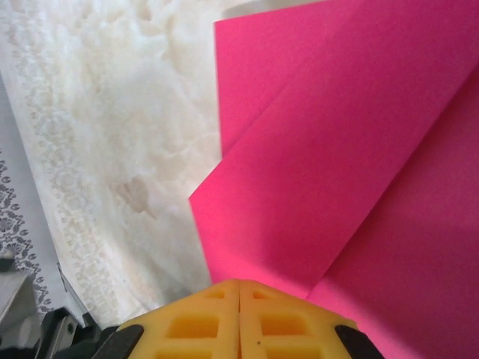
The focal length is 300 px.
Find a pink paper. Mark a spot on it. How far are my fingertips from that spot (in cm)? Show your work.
Where the fingertips would meet: pixel (241, 293), depth ~ 9.3 cm
Pink paper: pixel (281, 205), depth ~ 9.6 cm
Forward = object depth - fingertip depth = 9.6 - 9.3 = 0.3 cm
Right of the fingertips ~ 1.3 cm
Down from the fingertips ~ -2.8 cm
Total distance = sqrt(forward**2 + right**2 + down**2) = sqrt(0.3**2 + 1.3**2 + (-2.8)**2) = 3.1 cm
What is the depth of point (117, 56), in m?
0.161
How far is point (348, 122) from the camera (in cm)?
7.3
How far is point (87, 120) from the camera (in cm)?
22.7
